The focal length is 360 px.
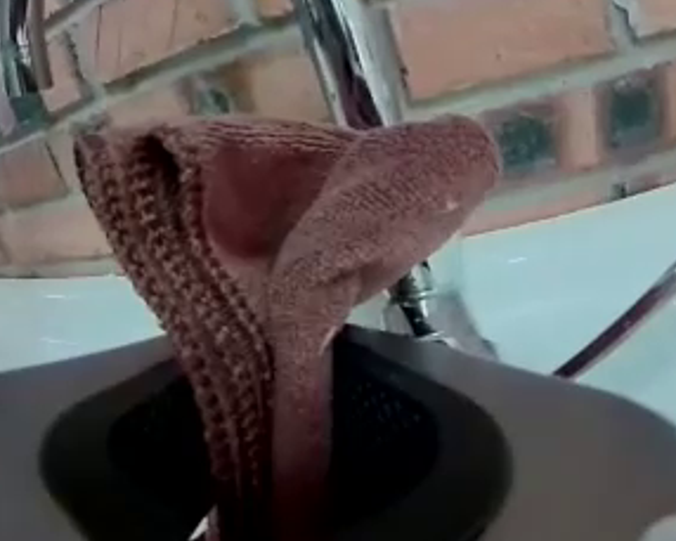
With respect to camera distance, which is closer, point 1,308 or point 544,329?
point 544,329

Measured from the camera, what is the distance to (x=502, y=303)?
0.674 ft

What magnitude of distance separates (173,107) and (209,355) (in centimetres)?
16.7

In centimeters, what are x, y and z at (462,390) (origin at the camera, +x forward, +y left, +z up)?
(7.7, -2.6, -2.6)

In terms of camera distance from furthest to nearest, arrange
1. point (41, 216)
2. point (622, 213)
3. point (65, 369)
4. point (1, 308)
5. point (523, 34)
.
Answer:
point (1, 308), point (41, 216), point (622, 213), point (523, 34), point (65, 369)

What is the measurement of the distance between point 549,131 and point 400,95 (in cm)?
8.2

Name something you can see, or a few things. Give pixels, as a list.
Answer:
- cloth [273, 258]
- chrome lever [663, 301]

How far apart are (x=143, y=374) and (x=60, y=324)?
0.324 m

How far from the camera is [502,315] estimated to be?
0.206m

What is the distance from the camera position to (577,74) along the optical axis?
0.146 meters

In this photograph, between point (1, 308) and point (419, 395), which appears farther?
point (1, 308)

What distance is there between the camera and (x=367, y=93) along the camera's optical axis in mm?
99

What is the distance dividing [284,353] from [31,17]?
15.0 cm

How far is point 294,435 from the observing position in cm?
9.6

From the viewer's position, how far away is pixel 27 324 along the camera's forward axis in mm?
317

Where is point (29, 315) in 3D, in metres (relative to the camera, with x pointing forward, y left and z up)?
(0.317, 0.322, -0.072)

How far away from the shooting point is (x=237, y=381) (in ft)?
0.284

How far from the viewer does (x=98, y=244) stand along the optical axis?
0.877ft
